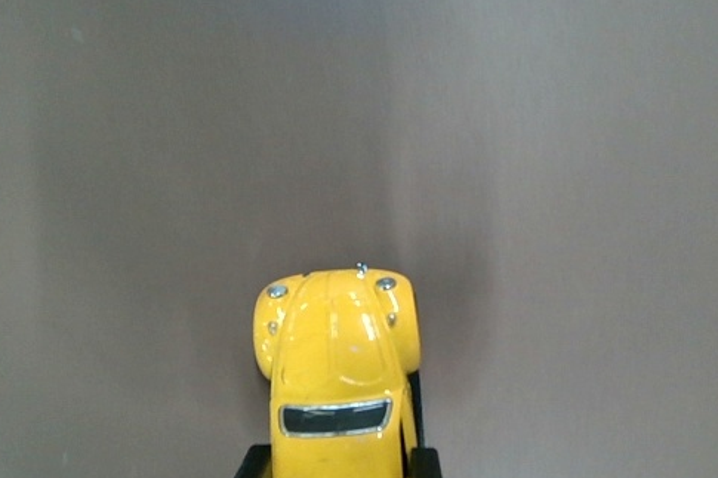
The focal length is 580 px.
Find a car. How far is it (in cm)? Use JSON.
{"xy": [336, 332], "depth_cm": 14.9}
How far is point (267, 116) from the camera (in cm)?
17.2
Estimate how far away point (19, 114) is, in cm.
17.5
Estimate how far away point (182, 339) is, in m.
0.177
